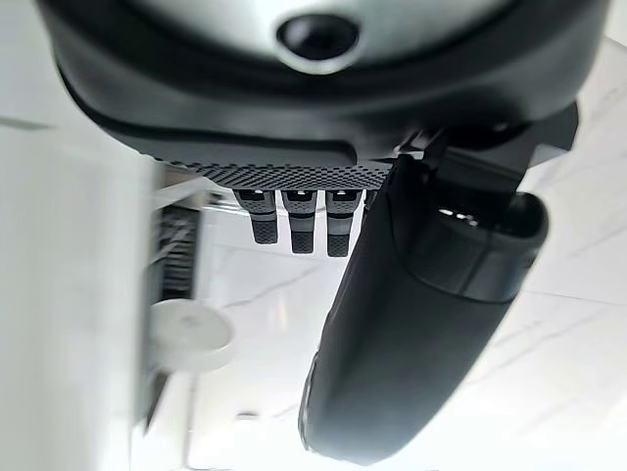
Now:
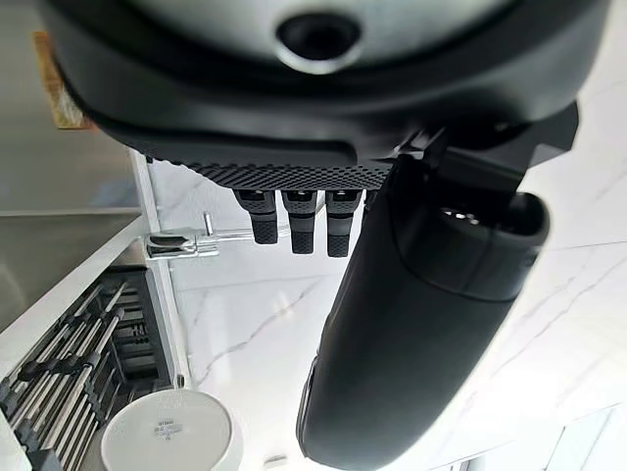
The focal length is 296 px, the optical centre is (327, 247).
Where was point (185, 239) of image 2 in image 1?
[228, 199]
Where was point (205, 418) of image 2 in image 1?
[214, 323]
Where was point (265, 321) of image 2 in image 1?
[267, 287]
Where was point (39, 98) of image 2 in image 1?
hidden
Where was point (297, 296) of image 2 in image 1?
[297, 274]
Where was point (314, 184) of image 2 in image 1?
on the gripper
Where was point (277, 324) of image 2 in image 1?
[276, 293]
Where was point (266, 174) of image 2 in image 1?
on the gripper
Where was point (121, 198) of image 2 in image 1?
hidden
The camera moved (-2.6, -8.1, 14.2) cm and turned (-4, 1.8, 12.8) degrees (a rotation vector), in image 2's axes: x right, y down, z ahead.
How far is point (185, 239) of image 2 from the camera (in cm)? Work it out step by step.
In image 1: (228, 199)
Lens distortion: small
With the camera's turn undone = (228, 199) rotated by (4, -1.8, -12.8) degrees = (206, 202)
Parallax in y = 202 - 239 = -37 px
Pixels from centre = 202 - 247 = -45 px
Depth = (focal length · move down - pixels from centre · move ahead) / parallax = (296 · (-8.1) - (-45) · 14.2) / (-37) = (-2397.6 - (-639)) / (-37) = -1758.6 / (-37) = 47.5 cm
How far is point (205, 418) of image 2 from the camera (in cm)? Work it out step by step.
In image 1: (214, 323)
Lens distortion: small
With the camera's turn undone = (214, 323) rotated by (4, -1.8, -12.8) degrees = (223, 326)
Parallax in y = 326 - 418 = -92 px
Pixels from centre = 326 - 247 = 79 px
Depth = (focal length · move down - pixels from centre · move ahead) / parallax = (296 · (-8.1) - 79 · 14.2) / (-92) = (-2397.6 - 1121.8) / (-92) = -3519.4 / (-92) = 38.3 cm
